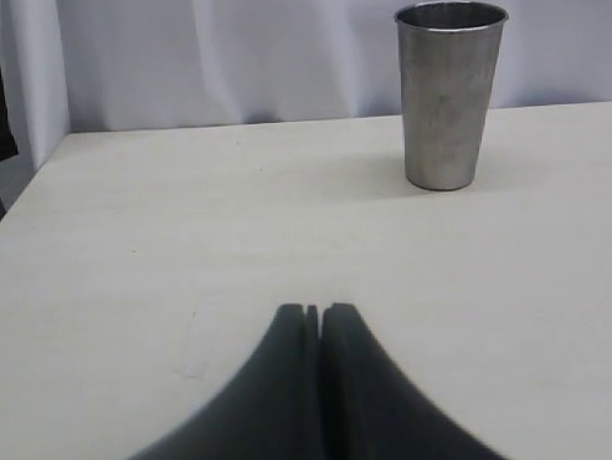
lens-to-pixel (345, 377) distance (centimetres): 8.7
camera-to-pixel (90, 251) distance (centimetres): 49.3
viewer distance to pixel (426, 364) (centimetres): 36.3
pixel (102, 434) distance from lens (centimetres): 34.1
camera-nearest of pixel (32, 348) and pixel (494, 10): pixel (32, 348)
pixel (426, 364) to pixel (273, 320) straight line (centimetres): 9.9
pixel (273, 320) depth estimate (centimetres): 39.2
